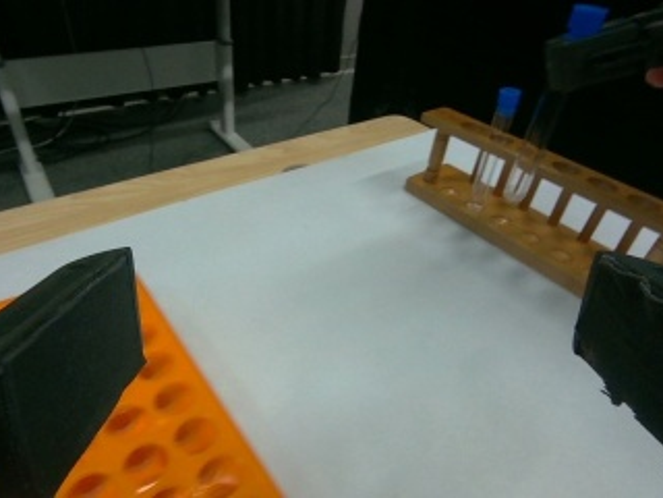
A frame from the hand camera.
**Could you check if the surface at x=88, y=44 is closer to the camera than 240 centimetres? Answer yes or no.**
yes

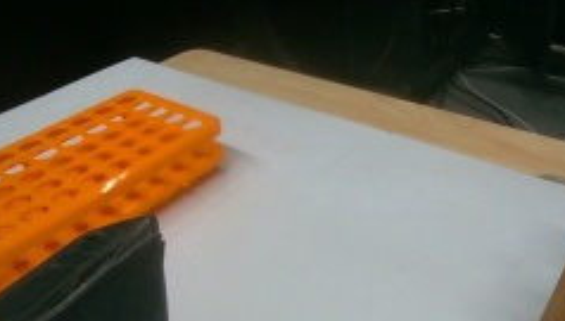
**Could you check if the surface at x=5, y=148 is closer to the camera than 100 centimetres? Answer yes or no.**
yes

